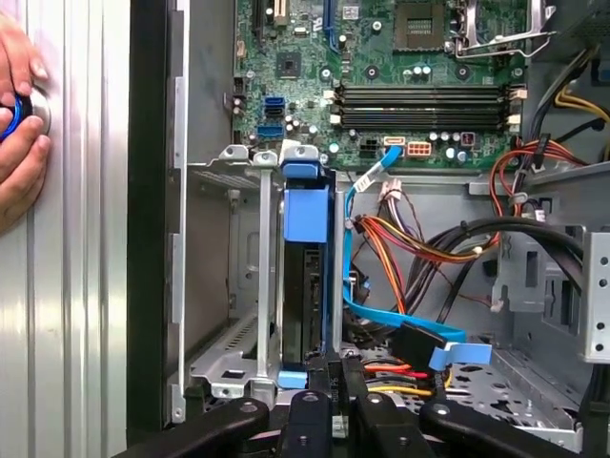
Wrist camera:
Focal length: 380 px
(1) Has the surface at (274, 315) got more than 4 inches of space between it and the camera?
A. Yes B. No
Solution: A.
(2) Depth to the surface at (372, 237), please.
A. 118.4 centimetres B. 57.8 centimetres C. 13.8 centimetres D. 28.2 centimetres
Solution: D.
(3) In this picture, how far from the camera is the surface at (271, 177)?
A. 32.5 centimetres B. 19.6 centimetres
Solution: B.
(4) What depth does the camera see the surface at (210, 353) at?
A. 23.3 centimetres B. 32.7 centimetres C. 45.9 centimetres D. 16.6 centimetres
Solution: A.
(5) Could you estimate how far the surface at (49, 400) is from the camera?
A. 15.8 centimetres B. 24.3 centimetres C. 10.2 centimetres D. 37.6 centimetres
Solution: D.
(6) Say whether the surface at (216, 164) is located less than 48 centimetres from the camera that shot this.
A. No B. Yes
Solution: B.
